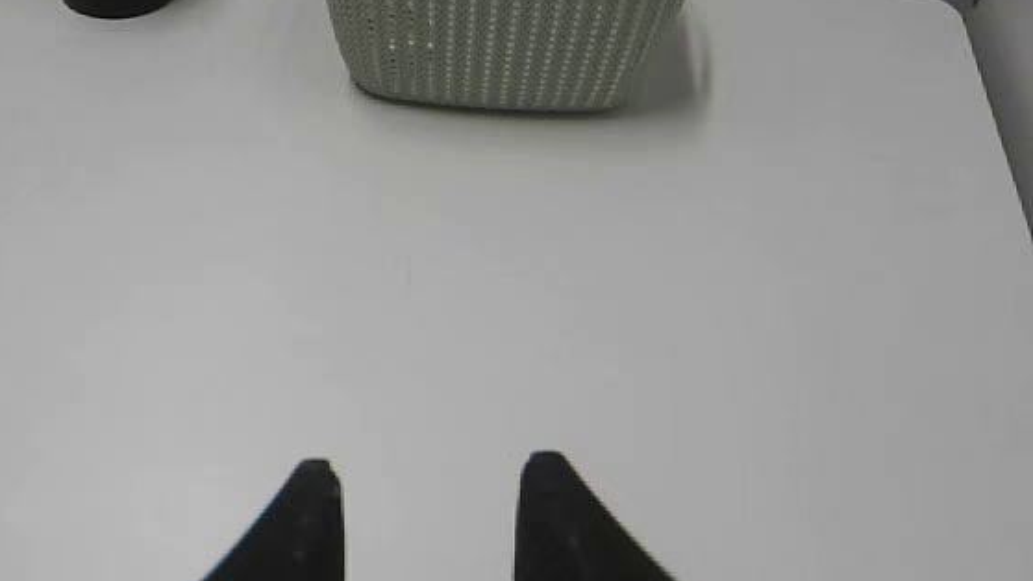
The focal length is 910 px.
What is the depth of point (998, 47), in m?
0.61
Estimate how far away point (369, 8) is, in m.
0.49
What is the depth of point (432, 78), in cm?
52.1
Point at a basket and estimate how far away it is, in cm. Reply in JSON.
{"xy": [537, 21], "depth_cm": 48.3}
